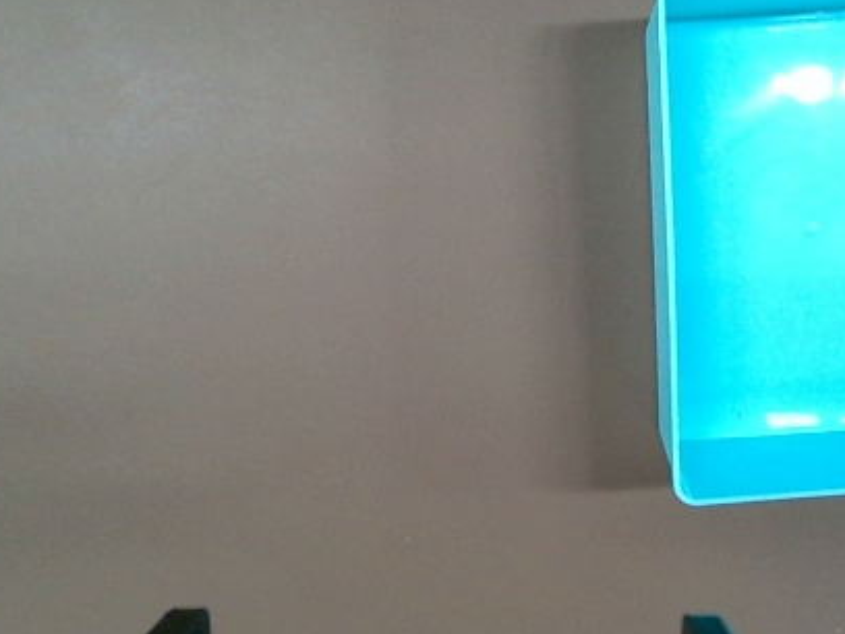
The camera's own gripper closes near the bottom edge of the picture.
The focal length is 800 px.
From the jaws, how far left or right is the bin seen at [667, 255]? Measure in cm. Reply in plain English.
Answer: In the left-right direction, the bin is displaced from the claw by 11.7 centimetres right.
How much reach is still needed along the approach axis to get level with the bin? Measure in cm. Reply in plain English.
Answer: The approach-axis offset between the TCP and the bin is 35.9 centimetres.
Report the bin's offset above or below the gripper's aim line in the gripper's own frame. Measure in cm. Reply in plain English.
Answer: The end-effector-frame vertical offset from the gripper line to the bin comes out to 7.3 centimetres up.
